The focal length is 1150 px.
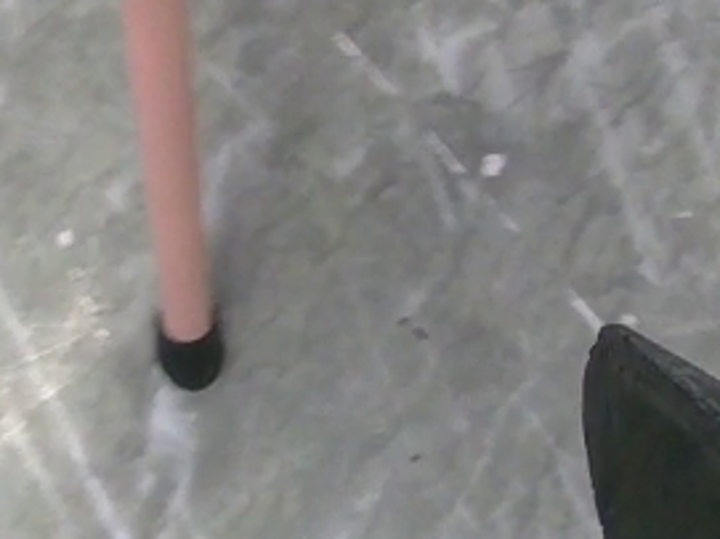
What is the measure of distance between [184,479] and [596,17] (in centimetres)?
18.5

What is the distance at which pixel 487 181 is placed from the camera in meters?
0.345

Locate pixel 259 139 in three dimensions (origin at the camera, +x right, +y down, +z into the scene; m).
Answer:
(-0.030, -0.039, 0.337)

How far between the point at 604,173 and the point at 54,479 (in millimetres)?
185

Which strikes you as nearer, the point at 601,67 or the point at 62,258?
the point at 62,258

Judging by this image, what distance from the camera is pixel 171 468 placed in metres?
0.329

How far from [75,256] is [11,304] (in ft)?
0.074

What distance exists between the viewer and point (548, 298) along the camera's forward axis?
13.60 inches

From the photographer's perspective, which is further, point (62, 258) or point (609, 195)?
point (609, 195)

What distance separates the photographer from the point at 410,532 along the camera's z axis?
0.337 m

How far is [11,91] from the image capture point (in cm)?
32.9

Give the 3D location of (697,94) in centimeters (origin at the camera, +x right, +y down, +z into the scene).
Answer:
(10.3, -5.4, 35.5)

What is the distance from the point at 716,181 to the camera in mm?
354

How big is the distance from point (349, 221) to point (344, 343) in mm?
36

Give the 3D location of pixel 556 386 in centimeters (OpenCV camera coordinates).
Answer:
(5.7, 3.4, 34.5)

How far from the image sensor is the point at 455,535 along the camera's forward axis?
338 millimetres

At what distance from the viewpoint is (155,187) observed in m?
0.255

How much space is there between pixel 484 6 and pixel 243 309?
0.117 meters

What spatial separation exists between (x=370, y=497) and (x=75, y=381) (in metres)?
0.091

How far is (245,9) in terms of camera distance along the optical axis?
13.34 inches
